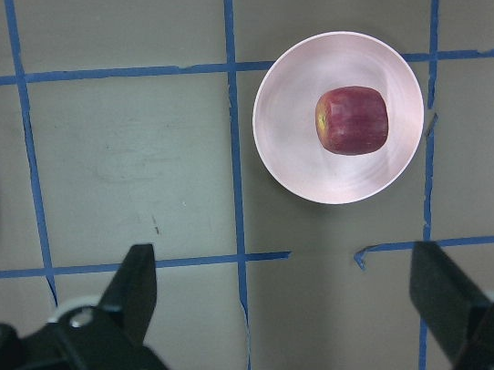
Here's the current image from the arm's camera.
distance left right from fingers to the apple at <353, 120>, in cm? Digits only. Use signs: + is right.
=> +8.4
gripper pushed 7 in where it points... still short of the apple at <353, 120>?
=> yes
